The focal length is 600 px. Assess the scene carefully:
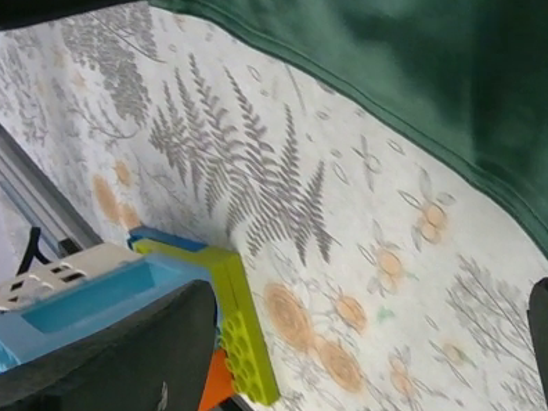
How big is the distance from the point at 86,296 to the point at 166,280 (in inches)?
1.61

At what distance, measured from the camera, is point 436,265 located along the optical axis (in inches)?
8.38

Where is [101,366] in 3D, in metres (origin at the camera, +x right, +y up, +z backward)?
(-0.025, -0.024, -0.094)

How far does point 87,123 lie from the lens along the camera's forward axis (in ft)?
1.47

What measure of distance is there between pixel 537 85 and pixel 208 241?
0.798ft

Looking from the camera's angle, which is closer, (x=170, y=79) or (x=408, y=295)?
(x=408, y=295)

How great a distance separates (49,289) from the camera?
345 mm

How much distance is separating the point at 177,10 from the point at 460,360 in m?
0.19

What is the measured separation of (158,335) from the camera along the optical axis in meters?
0.11

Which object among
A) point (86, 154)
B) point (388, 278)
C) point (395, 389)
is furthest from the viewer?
point (86, 154)

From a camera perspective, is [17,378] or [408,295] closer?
[17,378]

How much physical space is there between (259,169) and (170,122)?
7.9cm

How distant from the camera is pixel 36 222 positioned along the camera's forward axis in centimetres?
67.3

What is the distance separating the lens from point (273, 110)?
260 millimetres

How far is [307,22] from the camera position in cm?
21.0

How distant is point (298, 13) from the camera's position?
8.36 inches

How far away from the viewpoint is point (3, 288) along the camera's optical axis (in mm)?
361

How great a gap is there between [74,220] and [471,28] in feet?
1.57

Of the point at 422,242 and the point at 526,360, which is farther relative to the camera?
the point at 422,242

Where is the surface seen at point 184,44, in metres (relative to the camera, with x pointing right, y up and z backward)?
(-0.041, 0.077, -0.300)

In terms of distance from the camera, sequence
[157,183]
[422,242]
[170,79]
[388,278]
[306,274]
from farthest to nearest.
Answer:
[157,183] > [170,79] > [306,274] > [388,278] > [422,242]

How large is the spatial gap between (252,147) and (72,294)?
129 mm

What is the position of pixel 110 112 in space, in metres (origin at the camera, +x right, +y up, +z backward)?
(-0.102, 0.059, -0.407)
